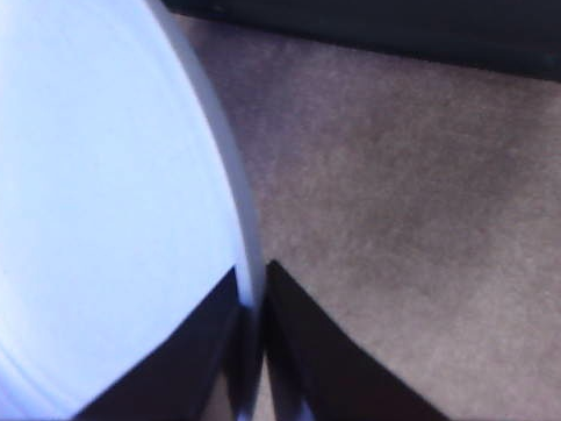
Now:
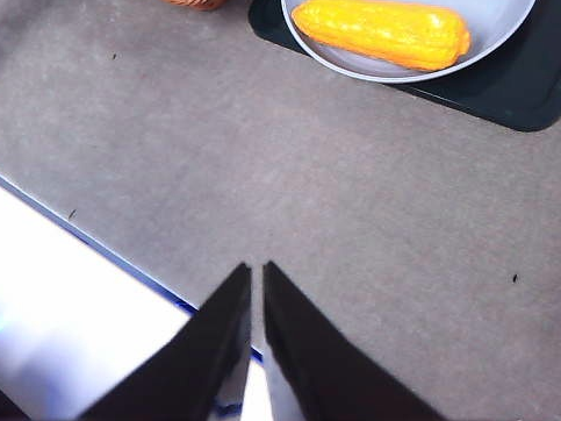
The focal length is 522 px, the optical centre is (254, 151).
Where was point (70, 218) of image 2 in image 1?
out of view
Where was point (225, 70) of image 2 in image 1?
hidden
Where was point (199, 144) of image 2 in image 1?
hidden
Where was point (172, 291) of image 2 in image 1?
hidden
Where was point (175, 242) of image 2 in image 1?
hidden
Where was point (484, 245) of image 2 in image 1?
[546, 283]
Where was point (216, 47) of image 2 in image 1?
hidden
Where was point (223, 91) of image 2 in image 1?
hidden
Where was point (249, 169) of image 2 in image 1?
hidden
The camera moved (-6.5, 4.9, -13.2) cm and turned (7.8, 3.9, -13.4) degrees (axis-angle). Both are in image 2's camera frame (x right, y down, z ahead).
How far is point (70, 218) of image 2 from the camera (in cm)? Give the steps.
In image 1: out of view, so can't triangulate
Depth by eye ~ 45.9 cm
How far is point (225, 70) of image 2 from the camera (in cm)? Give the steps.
In image 1: hidden, so can't triangulate
Depth by eye ~ 47.2 cm
